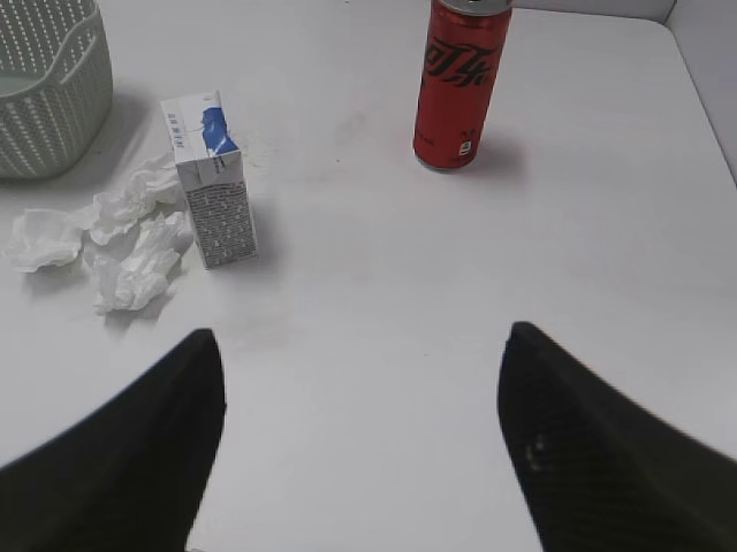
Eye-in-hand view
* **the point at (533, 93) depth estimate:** 554 millimeters
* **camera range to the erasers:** not in frame
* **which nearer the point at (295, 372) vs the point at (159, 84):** the point at (295, 372)
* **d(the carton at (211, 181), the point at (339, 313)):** 121 millimeters
